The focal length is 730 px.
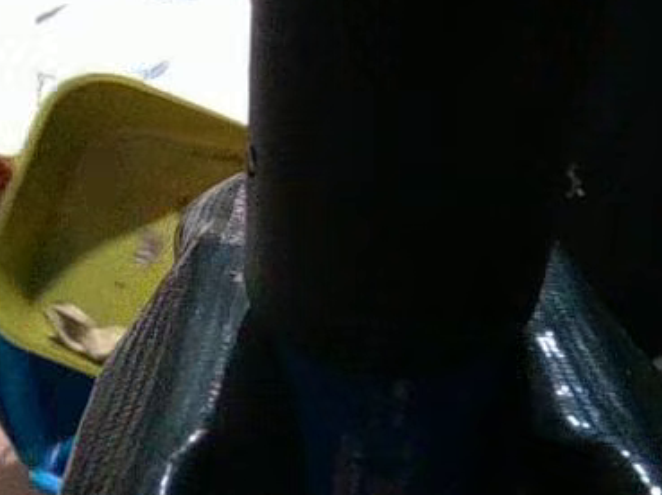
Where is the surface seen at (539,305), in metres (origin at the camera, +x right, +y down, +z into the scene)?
(0.018, 0.005, 0.067)

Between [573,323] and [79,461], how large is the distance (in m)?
0.043

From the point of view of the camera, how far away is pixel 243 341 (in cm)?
6.2

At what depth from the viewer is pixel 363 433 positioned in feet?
0.212

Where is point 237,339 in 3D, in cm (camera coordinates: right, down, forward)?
(-0.8, 0.8, 6.2)

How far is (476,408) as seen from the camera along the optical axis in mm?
65

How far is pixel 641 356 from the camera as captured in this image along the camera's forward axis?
0.065 meters

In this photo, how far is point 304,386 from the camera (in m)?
0.064

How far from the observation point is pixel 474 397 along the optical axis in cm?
6.4

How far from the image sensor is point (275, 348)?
64 millimetres

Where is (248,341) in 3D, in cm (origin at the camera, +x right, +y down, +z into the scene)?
(-0.7, 0.8, 6.3)

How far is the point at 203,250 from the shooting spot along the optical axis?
0.226ft

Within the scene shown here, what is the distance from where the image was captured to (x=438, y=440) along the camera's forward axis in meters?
0.066

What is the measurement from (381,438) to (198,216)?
0.028m

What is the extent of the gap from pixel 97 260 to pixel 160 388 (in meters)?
0.617
